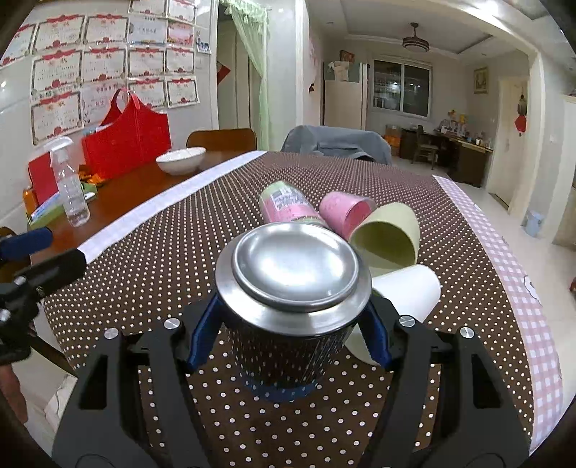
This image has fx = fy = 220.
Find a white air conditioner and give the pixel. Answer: I don't see any white air conditioner in this image.
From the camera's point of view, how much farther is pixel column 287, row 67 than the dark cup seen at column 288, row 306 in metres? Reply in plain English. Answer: The range offset of pixel column 287, row 67 beyond the dark cup seen at column 288, row 306 is 1.842 m.
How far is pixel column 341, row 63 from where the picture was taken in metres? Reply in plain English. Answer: Pixel column 341, row 63 appears at a camera distance of 2.882 m.
